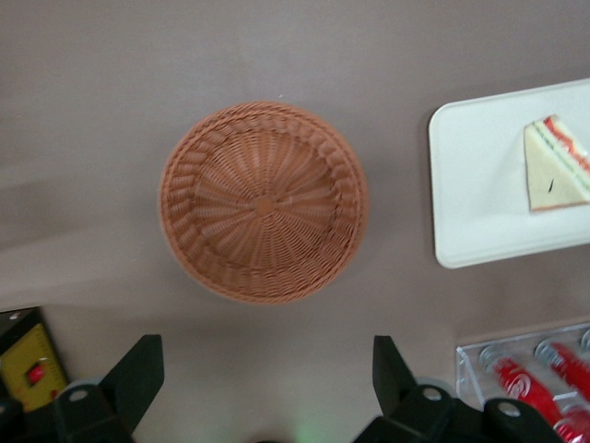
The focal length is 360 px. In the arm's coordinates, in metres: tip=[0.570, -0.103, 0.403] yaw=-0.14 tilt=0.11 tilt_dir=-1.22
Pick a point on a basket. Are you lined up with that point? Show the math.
Basket: at (265, 201)
Where the gripper would land: (273, 193)
Error right in the image: about -0.012 m
Error up in the image: about -0.012 m
Image right, in the arm's axes = (cos(yaw), sin(yaw)) = (cos(-0.14), sin(-0.14)) = (0.990, -0.140)
Image up, in the arm's axes = (-sin(yaw), cos(yaw)) = (0.140, 0.990)
Move = error right * image right + error up * image up = -0.012 * (0.990, -0.140) + (-0.012) * (0.140, 0.990) = (-0.014, -0.010) m
Target = tip + move = (0.570, -0.103) + (-0.014, -0.010) = (0.556, -0.113) m
Distance to move = sqrt((-0.014)^2 + (-0.010)^2) = 0.017 m
Lined up (within 0.02 m)? 0.017 < 0.02, so yes
